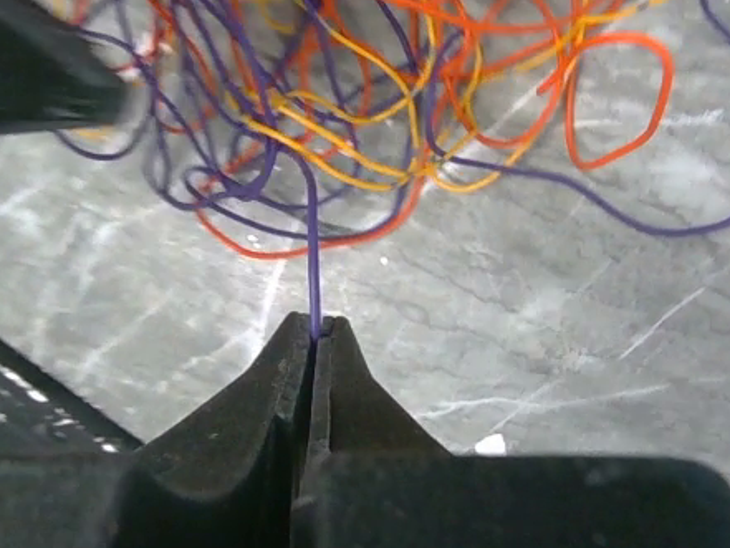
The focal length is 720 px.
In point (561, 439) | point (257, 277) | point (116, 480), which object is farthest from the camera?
point (257, 277)

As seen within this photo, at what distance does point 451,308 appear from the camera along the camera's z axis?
0.231 metres

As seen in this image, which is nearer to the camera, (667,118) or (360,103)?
(667,118)

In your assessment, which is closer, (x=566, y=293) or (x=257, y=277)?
(x=566, y=293)

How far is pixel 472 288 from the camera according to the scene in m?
0.229

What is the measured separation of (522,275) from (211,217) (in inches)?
4.24

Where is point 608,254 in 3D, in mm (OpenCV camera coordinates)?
(72, -6, 216)

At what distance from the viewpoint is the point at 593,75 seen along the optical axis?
0.689 feet

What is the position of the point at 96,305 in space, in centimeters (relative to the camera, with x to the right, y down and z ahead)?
(-10.1, 1.2, 26.8)

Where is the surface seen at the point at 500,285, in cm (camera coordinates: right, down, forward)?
(4.2, 0.3, 22.6)

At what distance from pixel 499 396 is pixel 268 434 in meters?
0.158

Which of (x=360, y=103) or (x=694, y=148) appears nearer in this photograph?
(x=694, y=148)

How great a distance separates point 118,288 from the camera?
0.866 feet

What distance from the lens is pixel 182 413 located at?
0.264 m

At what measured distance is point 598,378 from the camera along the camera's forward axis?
0.729 ft

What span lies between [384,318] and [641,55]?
11.1cm

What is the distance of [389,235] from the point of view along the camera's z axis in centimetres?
23.3

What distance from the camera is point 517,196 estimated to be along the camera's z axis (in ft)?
0.724

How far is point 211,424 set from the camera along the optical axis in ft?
0.285

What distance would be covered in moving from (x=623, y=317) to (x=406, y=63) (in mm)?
102

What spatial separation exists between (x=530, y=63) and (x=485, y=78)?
0.045ft

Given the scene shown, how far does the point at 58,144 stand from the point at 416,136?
136mm

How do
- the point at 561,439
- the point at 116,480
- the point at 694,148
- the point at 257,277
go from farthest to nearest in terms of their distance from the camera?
the point at 257,277, the point at 561,439, the point at 694,148, the point at 116,480
